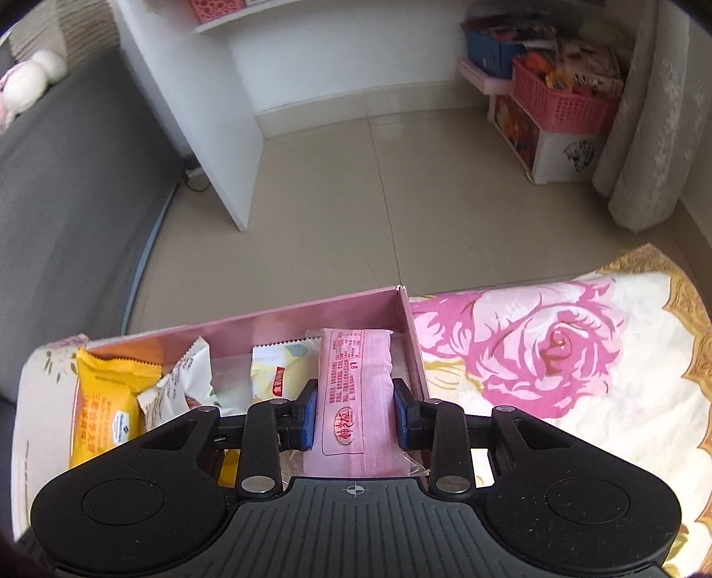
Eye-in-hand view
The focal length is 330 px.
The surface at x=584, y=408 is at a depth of 168 mm.
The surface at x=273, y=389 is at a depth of 203 mm.
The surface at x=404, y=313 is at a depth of 168 mm.
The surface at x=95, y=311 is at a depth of 507 mm.
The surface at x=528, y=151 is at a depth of 660 mm.
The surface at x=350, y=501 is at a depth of 53 mm.
